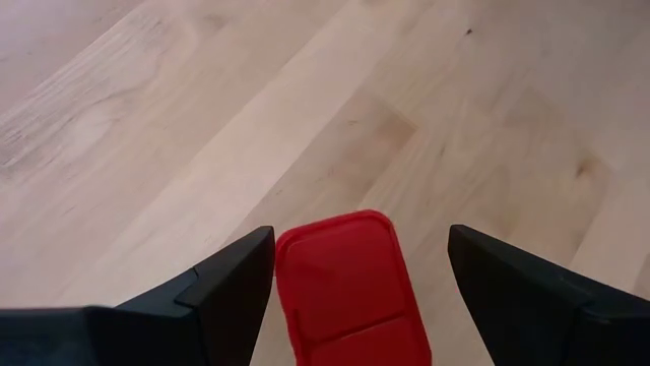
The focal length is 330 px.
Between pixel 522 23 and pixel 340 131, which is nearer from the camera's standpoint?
pixel 340 131

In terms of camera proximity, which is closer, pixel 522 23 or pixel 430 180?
pixel 430 180

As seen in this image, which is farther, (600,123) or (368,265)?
(600,123)

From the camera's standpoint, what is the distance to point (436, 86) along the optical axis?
23.2cm

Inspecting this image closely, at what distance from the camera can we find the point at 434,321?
0.654 feet

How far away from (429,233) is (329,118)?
0.320 ft

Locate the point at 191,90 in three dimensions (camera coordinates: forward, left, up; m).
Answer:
(0.202, 0.084, 0.059)

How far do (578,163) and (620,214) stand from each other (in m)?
0.047

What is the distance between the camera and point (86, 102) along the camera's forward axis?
189 millimetres

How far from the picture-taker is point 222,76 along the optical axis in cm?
20.7

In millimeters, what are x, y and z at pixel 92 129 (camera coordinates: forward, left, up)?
(187, 135, 33)

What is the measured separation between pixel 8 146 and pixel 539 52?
0.359 meters

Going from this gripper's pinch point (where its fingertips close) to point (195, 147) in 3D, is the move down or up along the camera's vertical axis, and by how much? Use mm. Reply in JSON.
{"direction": "up", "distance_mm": 42}

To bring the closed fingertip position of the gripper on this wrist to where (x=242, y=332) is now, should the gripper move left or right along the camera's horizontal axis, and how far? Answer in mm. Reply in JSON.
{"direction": "left", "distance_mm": 31}

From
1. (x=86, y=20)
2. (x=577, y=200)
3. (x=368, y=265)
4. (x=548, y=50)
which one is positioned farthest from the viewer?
(x=548, y=50)

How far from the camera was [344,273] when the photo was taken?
116 millimetres

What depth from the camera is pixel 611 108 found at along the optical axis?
25.6cm

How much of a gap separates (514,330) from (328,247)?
61 mm

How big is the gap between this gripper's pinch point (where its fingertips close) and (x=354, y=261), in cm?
1.1

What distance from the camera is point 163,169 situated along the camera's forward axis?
0.190 metres

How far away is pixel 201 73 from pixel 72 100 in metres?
0.074

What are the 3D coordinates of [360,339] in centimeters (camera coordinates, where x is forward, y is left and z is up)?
(11.3, -1.1, -5.2)

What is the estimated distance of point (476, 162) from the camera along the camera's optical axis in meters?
0.226

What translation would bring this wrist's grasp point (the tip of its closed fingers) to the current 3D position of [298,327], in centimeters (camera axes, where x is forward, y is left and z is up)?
(0.1, 2.0, -2.9)

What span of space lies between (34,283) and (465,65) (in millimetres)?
297

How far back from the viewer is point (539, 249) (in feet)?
0.726

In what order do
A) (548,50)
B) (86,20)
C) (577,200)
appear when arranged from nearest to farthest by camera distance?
(86,20) < (577,200) < (548,50)
